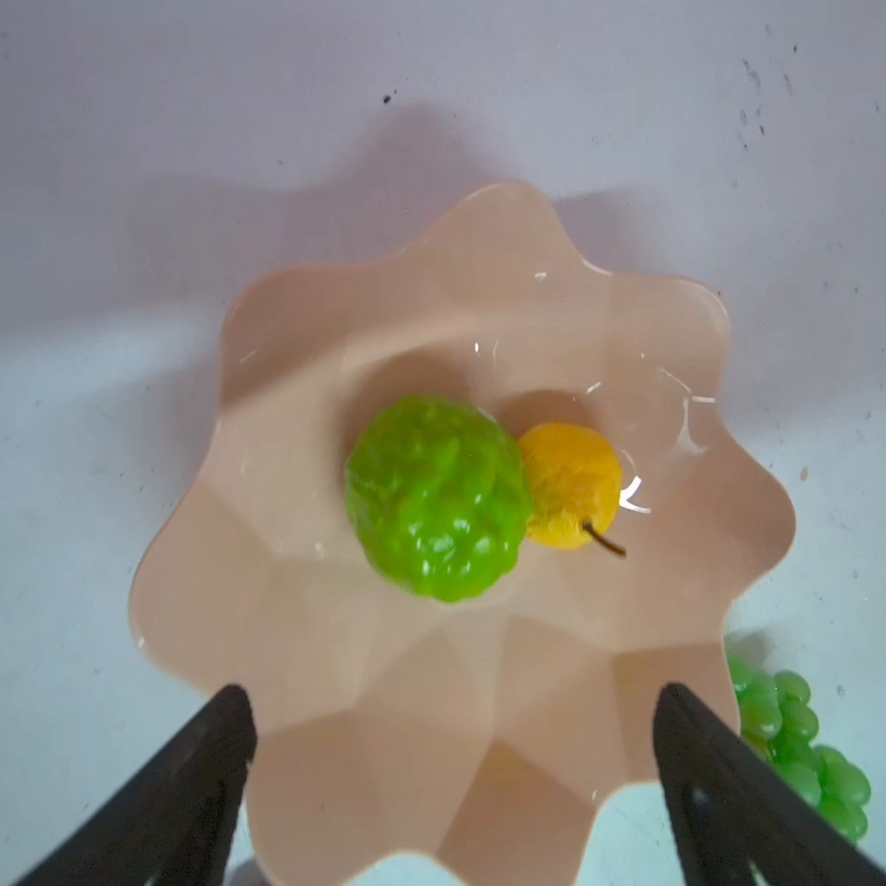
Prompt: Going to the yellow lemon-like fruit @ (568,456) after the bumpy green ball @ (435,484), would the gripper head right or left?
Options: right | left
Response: right

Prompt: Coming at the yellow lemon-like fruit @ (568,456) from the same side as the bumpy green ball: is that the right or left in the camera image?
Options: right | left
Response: left

